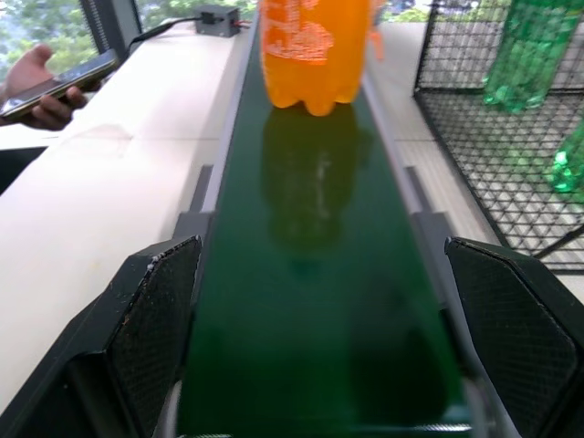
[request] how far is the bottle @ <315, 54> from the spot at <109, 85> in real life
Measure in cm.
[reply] I get 37.2 centimeters.
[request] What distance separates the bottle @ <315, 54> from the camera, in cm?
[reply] Around 19.5 centimeters.
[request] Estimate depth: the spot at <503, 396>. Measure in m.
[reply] I'd say 0.074 meters.
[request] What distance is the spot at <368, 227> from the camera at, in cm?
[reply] Estimated at 14.9 centimeters.
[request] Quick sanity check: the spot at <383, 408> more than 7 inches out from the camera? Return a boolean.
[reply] False
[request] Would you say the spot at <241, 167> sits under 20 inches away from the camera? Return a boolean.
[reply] True
